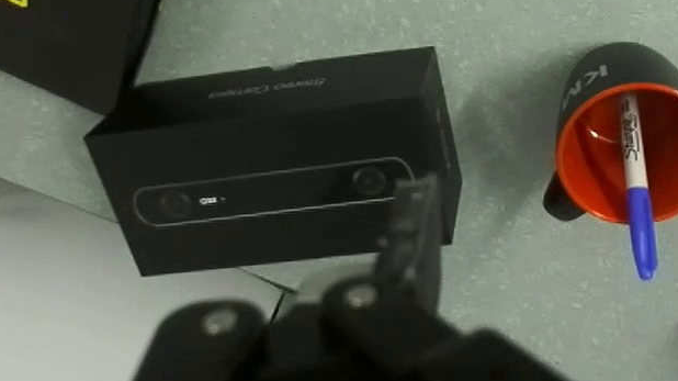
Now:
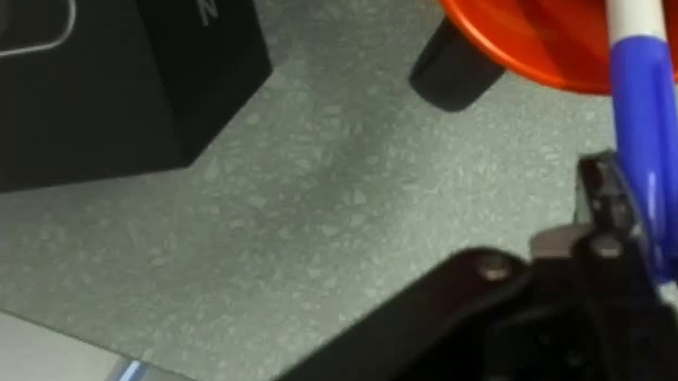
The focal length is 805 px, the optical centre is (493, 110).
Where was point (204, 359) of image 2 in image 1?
hidden
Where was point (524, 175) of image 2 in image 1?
[586, 230]
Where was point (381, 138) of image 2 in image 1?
[513, 212]
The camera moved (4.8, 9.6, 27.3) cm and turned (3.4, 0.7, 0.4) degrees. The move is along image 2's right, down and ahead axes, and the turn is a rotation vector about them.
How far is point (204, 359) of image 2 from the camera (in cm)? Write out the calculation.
Match in image 1: hidden, so can't triangulate
Estimated depth ~ 32.8 cm
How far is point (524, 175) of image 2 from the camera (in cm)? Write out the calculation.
Match in image 1: (586, 230)
Lens distortion: small
With the camera's turn undone = (586, 230) rotated by (-3.4, -0.7, -0.4) degrees = (578, 279)
Disparity in y = 279 - 175 = 104 px
Pixels from centre = 279 - 110 = 169 px
Depth = (focal length * move down - pixels from centre * move ahead) / disparity = (805 * 9.6 - 169 * 27.3) / 104 = (7728 - 4613.7) / 104 = 3114.3 / 104 = 29.9 cm
